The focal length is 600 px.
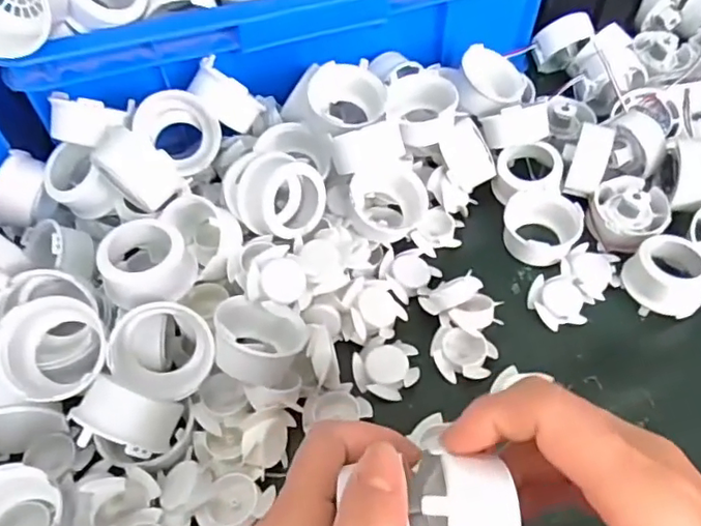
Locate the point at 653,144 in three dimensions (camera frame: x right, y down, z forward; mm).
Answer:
(224, -87, 431)

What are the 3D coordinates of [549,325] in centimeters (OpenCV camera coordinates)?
(13.3, 4.2, 39.2)

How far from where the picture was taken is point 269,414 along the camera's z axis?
332 mm

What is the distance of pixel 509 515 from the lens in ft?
0.633

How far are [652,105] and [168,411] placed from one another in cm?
42.3

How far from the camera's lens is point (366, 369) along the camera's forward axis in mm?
371

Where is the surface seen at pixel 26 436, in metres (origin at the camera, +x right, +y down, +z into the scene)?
(-0.189, 0.101, 0.355)

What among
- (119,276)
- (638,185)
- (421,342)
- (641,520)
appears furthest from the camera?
(638,185)

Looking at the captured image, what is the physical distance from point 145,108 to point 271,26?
105 mm

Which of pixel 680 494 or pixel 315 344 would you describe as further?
pixel 315 344

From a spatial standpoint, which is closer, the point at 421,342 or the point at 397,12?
the point at 421,342

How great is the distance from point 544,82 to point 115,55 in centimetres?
36.2

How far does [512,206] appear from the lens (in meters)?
0.426

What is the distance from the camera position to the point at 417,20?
18.65 inches

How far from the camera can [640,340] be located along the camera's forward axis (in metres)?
0.389

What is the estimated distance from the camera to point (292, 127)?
438mm

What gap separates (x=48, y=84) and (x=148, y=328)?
18.2cm

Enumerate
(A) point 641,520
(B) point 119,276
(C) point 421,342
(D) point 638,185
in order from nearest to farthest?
(A) point 641,520 < (B) point 119,276 < (C) point 421,342 < (D) point 638,185

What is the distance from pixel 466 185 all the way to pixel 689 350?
0.627 ft

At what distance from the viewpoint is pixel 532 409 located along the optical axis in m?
0.190

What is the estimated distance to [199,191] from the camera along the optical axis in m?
0.431

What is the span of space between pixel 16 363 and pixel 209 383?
101 millimetres

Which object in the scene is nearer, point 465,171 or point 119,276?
point 119,276
